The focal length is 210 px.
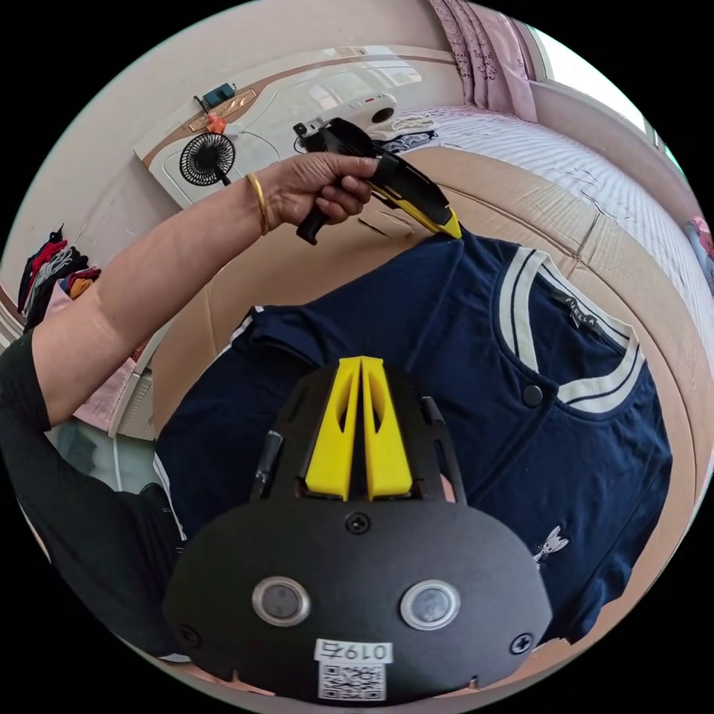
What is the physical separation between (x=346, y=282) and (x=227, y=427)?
0.379 meters

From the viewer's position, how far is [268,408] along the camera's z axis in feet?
1.124

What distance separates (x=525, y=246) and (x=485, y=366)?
0.315 m

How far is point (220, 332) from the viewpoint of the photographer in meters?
0.492

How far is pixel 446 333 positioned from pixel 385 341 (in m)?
0.094

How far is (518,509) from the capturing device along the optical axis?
0.576 feet

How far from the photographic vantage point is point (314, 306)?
0.373m

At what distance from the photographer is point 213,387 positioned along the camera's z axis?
396 mm

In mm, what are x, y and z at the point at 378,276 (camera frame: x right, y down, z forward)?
(36, -152, 357)

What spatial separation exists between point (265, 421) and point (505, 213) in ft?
2.326

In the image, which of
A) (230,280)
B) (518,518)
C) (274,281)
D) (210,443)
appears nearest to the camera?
(518,518)

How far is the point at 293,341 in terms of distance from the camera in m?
0.356

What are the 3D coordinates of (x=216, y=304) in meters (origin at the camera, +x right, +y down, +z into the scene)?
(-0.446, -0.177, 0.554)

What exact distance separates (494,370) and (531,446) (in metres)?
0.115

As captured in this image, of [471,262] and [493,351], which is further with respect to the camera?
[471,262]

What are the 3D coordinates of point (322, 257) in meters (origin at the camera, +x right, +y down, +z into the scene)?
(-0.088, -0.252, 0.470)

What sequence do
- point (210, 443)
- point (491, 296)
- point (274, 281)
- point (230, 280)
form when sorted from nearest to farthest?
point (491, 296)
point (210, 443)
point (274, 281)
point (230, 280)

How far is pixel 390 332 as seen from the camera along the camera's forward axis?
318 mm

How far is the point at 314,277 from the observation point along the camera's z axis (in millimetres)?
449

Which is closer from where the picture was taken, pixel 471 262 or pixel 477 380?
pixel 477 380

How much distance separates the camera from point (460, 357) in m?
0.277

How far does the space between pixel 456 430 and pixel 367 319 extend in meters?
0.213

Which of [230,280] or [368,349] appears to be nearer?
[368,349]
